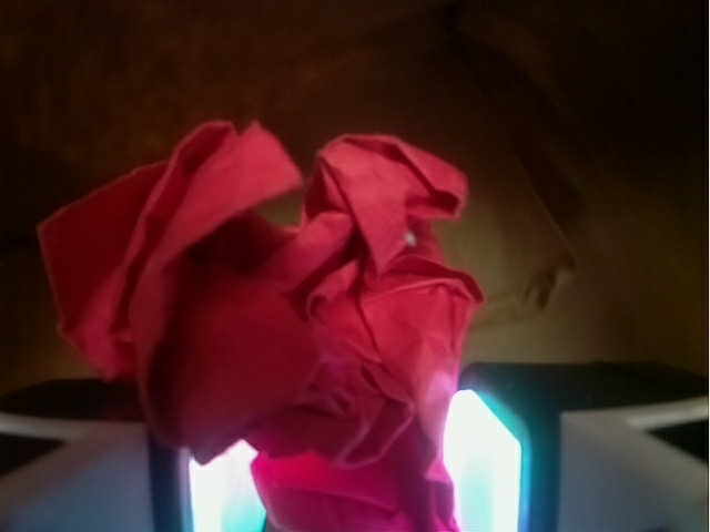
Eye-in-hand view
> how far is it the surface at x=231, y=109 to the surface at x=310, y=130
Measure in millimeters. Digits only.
29
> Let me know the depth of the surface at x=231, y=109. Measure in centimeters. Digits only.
12.9
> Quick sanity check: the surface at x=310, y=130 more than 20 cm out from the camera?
no
